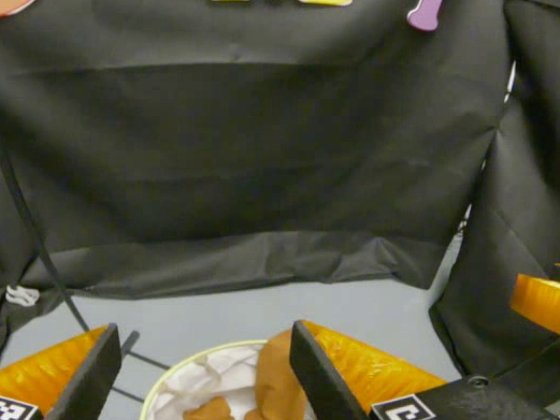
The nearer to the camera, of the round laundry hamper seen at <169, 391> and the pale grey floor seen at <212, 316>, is the round laundry hamper.
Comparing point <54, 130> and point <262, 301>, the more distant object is point <262, 301>.
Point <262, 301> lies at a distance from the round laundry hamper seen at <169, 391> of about 64.5 cm.
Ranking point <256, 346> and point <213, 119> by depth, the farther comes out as point <213, 119>.
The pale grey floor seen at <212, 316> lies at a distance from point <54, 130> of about 74.2 cm.
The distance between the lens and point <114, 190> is 76.4 cm.
